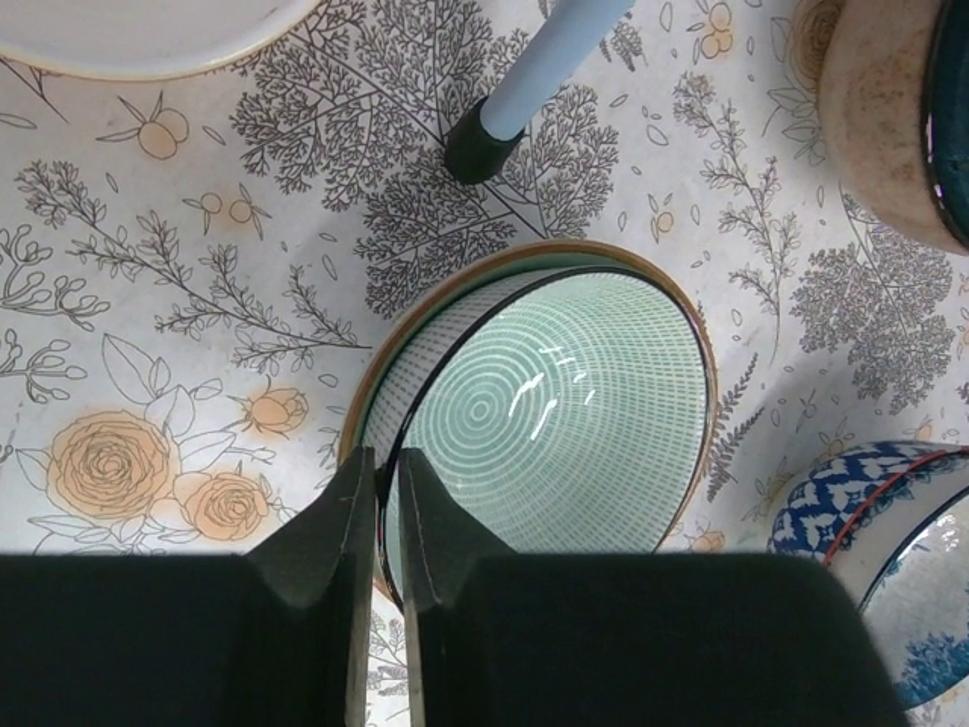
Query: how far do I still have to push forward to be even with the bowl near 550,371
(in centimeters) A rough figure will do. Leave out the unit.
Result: 5
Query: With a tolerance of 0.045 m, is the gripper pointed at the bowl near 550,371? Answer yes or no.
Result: No
